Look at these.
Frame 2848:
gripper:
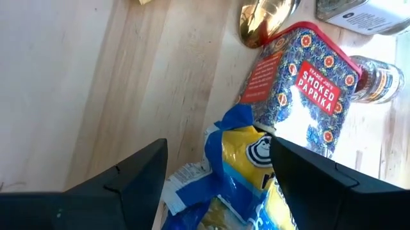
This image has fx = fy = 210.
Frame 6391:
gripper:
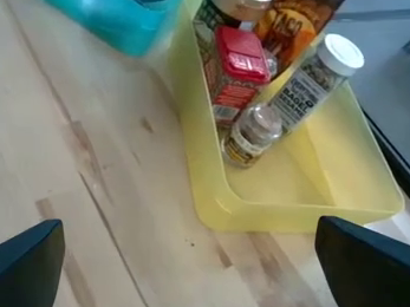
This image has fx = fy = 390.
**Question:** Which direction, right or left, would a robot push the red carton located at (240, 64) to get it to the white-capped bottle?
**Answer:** Right

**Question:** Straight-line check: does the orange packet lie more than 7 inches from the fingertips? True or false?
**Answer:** True

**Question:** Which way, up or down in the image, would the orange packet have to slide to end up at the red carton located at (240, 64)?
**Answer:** Down

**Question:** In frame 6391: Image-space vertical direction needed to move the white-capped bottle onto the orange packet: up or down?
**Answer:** Up

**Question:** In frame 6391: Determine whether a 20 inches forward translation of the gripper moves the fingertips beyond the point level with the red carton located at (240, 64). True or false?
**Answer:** True

